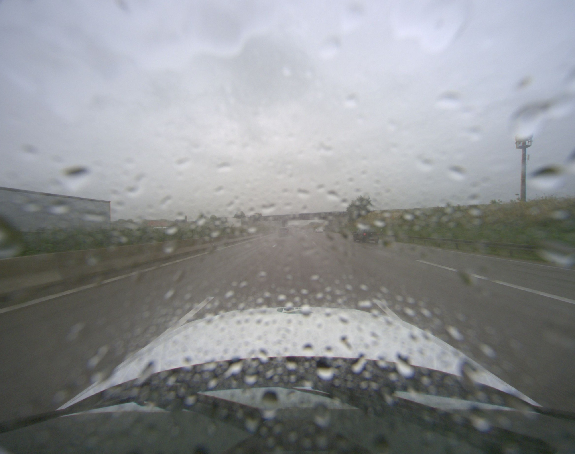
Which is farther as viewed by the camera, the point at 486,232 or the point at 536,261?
the point at 486,232

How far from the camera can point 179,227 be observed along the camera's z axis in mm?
13825

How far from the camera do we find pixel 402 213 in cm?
3656

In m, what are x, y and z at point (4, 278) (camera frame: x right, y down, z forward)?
(-6.76, 1.22, 5.06)

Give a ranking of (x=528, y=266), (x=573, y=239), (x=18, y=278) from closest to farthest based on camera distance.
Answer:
1. (x=18, y=278)
2. (x=528, y=266)
3. (x=573, y=239)

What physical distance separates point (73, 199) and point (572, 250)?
31.5 meters

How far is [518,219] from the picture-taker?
16.2 metres

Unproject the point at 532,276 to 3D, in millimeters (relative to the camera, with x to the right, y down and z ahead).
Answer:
(7298, 1508, 6527)

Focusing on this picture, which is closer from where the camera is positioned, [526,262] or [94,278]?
[94,278]

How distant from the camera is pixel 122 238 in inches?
360

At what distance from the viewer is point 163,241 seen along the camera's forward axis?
11.5 m

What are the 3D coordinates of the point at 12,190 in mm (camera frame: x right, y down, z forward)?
(-18257, -2262, 14087)

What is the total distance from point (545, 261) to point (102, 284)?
56.2ft

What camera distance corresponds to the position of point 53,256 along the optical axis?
6.05 meters

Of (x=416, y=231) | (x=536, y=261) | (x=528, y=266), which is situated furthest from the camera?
(x=416, y=231)

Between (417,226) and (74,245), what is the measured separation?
105 ft

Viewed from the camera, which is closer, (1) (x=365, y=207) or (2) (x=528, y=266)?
(2) (x=528, y=266)

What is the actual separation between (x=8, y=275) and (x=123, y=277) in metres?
2.26

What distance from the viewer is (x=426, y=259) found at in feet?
32.6

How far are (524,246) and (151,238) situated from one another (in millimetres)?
19099

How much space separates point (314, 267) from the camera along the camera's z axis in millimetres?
7943

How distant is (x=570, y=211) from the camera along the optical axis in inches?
515

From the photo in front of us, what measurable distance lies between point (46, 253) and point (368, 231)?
19.7 m
